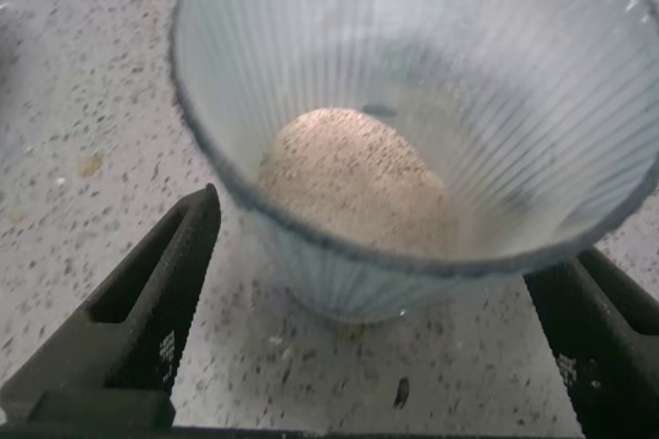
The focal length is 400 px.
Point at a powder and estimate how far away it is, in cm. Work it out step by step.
Pixel: (345, 174)
Opposite edges: (275, 143), (457, 219)
Span in pixels = sqrt((457 - 275)**2 + (219 - 143)**2) = 197 px
Real span ~ 8.5 cm
Distance from the camera = focal length * real span / span in pixels = 400 * 8.5 / 197 = 17.3 cm
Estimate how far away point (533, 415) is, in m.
0.143
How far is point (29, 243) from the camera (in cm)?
15.6
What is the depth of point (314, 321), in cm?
15.1
